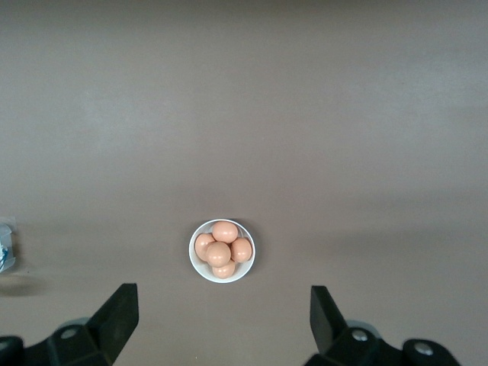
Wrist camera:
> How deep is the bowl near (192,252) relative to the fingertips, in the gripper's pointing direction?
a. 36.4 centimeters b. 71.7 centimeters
a. 36.4 centimeters
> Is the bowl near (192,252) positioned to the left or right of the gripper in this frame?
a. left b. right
a. left
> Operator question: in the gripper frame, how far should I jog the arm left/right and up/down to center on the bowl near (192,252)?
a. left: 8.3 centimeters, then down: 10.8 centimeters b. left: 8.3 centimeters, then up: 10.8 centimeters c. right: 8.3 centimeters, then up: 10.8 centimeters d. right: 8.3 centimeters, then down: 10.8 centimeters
a. left: 8.3 centimeters, then down: 10.8 centimeters
